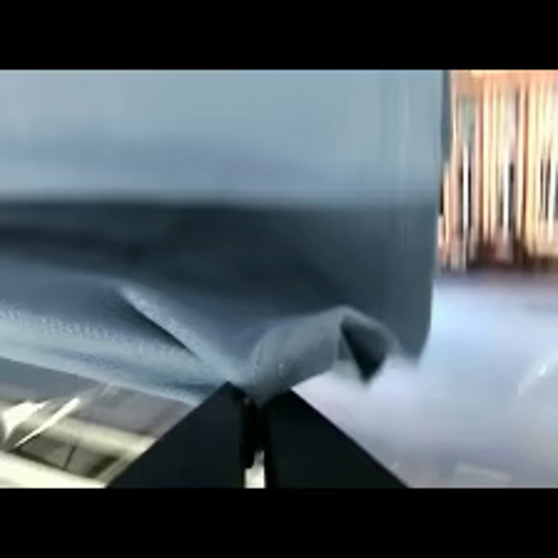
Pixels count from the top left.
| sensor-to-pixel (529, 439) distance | 24.2 cm |
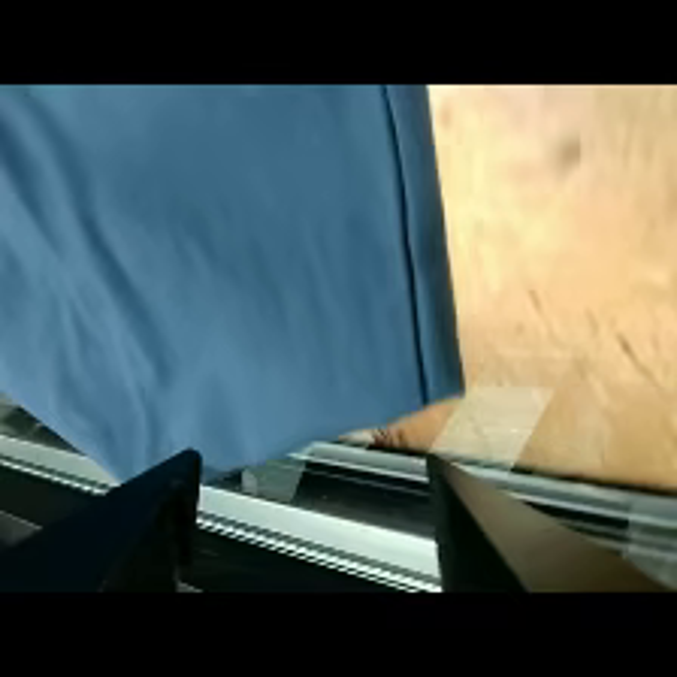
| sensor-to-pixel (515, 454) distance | 24.4 cm |
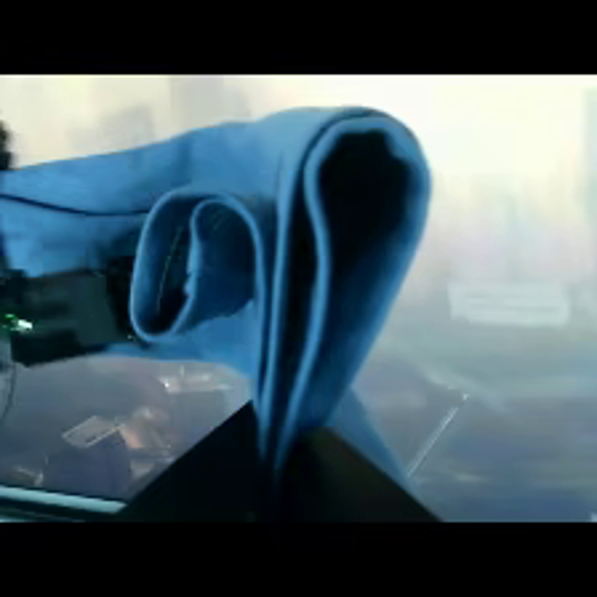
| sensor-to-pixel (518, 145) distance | 34.5 cm |
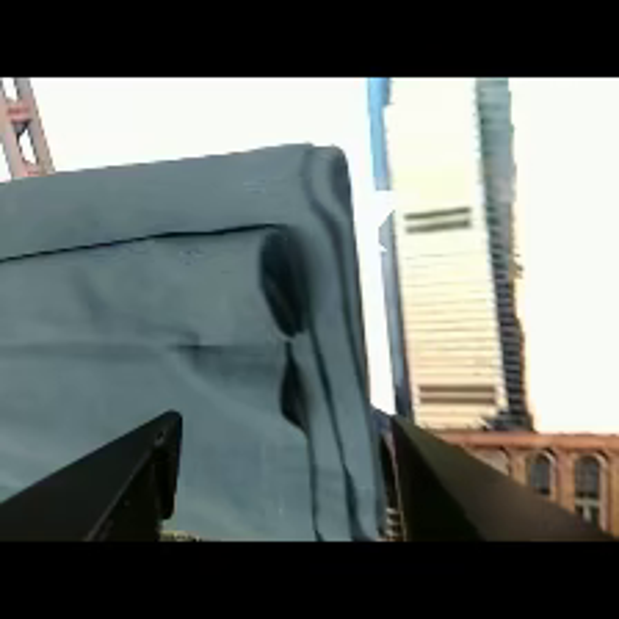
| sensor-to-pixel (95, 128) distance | 24.4 cm |
